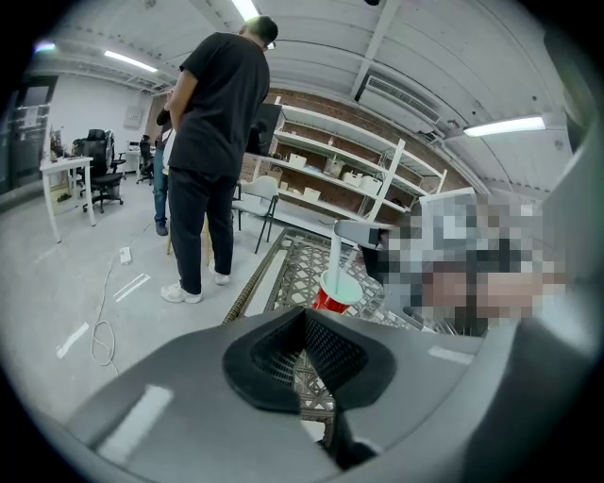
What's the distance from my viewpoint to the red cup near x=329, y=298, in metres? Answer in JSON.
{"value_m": 0.205}
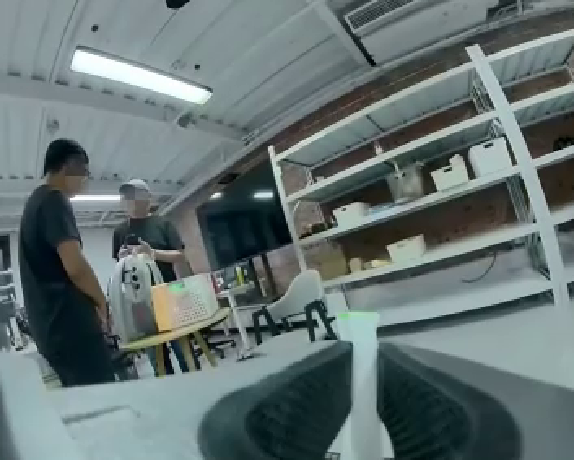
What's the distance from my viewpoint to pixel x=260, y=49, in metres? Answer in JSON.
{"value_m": 2.135}
